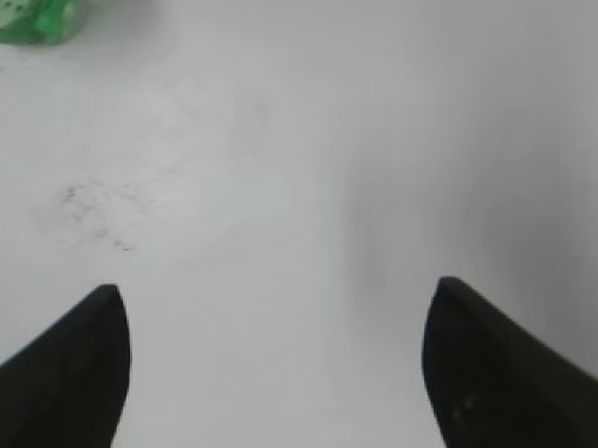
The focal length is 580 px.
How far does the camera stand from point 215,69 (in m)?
0.31

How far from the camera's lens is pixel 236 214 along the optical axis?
0.32 meters

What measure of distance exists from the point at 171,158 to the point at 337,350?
0.14m

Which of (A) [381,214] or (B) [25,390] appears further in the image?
(A) [381,214]

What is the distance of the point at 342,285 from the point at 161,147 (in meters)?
0.13

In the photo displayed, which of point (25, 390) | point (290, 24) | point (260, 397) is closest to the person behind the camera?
point (25, 390)

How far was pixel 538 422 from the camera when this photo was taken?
82 mm

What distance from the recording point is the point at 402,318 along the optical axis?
0.33 metres

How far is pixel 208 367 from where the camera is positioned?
33.7 cm

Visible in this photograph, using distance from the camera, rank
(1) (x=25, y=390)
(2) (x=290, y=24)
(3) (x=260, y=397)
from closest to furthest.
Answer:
(1) (x=25, y=390)
(2) (x=290, y=24)
(3) (x=260, y=397)

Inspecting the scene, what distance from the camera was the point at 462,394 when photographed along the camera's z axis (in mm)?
106

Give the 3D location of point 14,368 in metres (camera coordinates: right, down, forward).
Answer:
(-0.041, 0.021, 0.083)

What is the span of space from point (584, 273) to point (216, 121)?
0.22 metres

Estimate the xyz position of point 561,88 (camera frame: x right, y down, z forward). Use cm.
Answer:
(13.8, -7.1, 30.8)

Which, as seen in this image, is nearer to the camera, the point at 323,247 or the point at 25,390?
the point at 25,390

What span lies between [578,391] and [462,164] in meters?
0.24

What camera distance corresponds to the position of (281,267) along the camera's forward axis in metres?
0.33

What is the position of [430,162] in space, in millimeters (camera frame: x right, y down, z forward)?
(71, -33, 316)

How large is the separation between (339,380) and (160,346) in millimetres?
105

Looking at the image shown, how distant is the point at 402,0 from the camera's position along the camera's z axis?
0.30 meters

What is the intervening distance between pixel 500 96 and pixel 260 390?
21.1 centimetres

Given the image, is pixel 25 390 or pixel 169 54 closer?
pixel 25 390

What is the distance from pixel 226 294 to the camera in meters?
0.33
